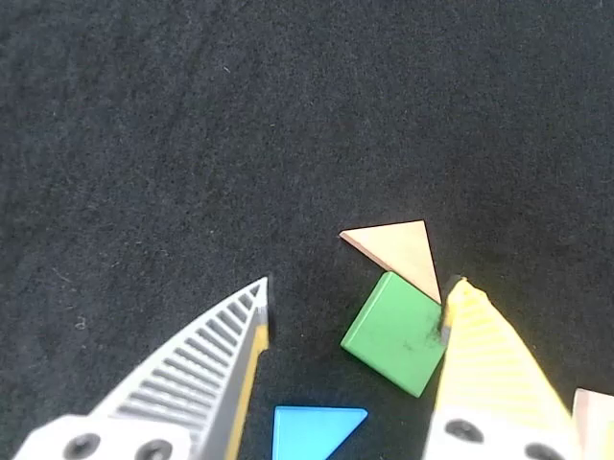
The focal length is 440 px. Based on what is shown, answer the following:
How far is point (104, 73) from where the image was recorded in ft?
0.575

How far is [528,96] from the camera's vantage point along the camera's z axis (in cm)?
20.1

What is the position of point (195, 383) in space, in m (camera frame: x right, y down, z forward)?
(-0.021, 0.032, 0.089)

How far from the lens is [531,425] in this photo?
79 millimetres

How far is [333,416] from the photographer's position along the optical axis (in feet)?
0.531

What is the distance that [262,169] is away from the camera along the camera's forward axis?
0.178 m

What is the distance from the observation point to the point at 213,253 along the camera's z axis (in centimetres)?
17.0

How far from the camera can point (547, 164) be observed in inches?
7.76

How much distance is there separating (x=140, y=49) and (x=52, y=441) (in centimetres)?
15.4

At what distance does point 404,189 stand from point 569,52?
111mm

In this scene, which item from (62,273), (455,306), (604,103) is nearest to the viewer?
(455,306)

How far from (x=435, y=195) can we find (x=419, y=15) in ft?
0.277

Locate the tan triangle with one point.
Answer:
(398, 251)

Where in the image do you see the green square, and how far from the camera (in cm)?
[395,332], 16.5 cm

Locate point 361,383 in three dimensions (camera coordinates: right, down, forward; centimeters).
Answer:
(2.5, 6.2, 16.9)

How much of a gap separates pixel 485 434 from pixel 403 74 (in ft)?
0.522

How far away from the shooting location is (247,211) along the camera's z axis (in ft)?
0.571

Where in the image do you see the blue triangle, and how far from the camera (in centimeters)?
(312,425), 16.0 centimeters

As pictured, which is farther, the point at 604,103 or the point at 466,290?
the point at 604,103
